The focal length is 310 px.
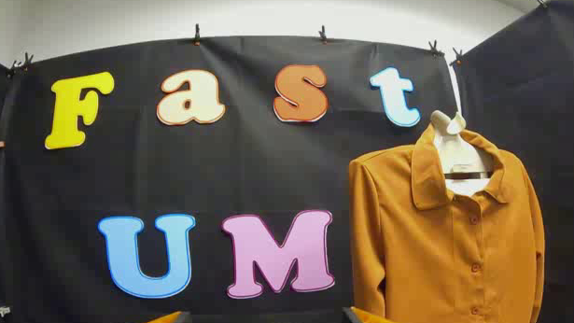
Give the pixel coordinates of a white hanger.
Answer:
(455, 145)

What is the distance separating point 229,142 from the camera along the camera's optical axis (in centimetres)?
100.2

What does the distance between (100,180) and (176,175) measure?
0.27 m

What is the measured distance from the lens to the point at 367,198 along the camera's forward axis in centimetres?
47.0

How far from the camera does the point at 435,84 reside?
4.138 ft

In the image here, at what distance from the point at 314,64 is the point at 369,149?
434 mm

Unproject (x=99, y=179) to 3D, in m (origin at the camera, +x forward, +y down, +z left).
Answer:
(0.871, 0.058, 0.615)

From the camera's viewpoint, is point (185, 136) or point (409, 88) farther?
point (409, 88)

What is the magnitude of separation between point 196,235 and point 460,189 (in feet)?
2.49

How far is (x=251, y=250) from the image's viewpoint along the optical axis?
36.35 inches

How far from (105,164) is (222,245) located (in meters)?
0.50

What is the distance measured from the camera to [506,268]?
1.371ft

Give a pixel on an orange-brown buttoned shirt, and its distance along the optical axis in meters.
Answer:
[450, 243], 0.436 meters

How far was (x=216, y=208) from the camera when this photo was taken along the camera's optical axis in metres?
0.94

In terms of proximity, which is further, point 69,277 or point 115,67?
point 115,67

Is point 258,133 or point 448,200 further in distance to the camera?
point 258,133

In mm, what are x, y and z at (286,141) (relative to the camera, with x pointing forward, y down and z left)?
(1047, -79, 3)

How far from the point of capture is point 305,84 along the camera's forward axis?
111.9cm

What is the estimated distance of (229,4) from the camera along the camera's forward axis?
1.20 metres
